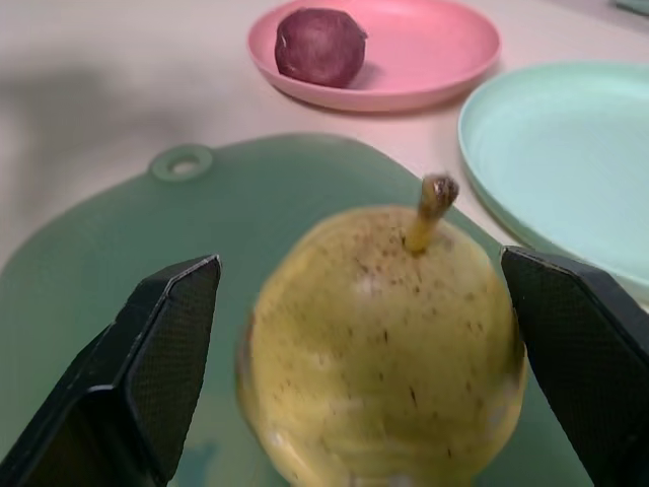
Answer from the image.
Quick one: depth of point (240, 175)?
22.3 cm.

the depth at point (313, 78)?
26.1 cm.

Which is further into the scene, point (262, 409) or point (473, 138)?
Point (473, 138).

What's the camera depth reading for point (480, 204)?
20.1 cm.

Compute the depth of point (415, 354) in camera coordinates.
7.3 cm.

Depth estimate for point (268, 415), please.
8.1 cm.

